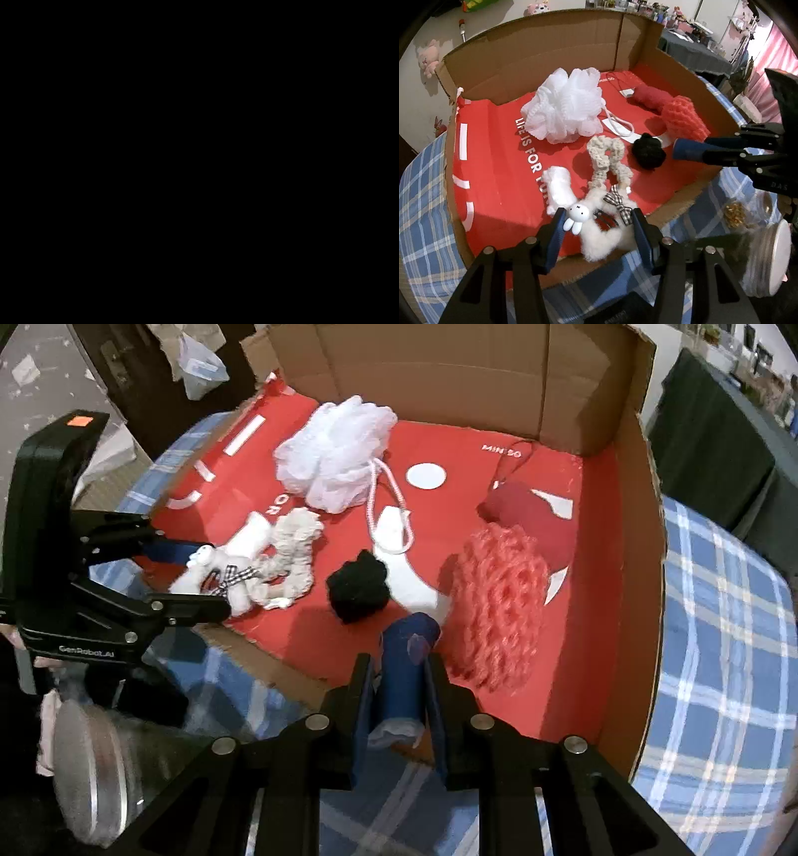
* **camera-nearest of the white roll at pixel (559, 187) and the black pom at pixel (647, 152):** the white roll
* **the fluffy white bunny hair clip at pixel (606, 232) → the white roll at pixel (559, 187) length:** 6.2 cm
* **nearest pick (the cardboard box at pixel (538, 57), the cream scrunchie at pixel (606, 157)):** the cream scrunchie
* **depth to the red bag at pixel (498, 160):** 15.4 cm
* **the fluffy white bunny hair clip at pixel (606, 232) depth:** 10.7 cm
